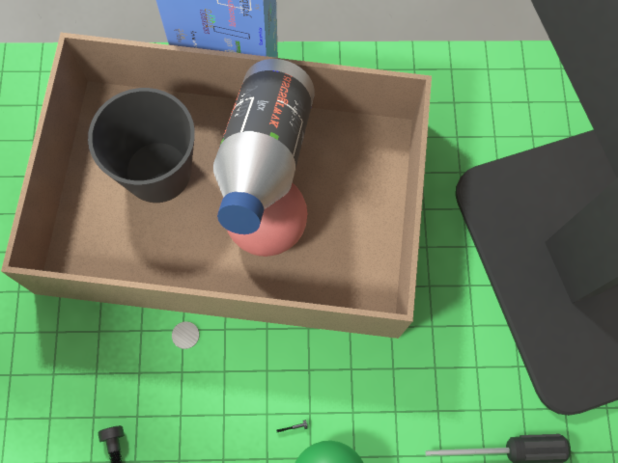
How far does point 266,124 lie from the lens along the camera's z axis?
1.767 ft

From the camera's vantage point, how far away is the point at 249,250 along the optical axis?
0.59 m

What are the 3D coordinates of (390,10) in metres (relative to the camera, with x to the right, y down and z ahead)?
(0.177, -0.479, 1.629)

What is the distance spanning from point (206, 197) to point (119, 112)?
0.10 meters

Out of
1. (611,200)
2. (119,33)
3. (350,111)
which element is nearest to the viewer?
(611,200)

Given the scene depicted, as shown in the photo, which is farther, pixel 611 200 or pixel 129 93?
pixel 129 93

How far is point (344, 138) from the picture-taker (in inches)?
26.08

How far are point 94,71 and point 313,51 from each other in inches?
7.71

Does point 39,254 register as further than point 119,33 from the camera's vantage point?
No

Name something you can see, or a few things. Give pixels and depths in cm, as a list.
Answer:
- bottle (262, 142): 52.7 cm
- cup (144, 143): 64.8 cm

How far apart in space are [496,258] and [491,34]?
3.652 feet

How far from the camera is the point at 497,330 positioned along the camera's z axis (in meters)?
0.62

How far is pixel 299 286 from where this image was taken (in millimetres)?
621

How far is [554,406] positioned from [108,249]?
38.1cm

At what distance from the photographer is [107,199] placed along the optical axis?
0.64 meters

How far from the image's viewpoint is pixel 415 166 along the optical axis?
1.973 ft

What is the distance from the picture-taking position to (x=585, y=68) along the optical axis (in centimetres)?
53.8

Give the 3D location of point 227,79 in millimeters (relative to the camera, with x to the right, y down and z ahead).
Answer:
(-69, -129, 639)
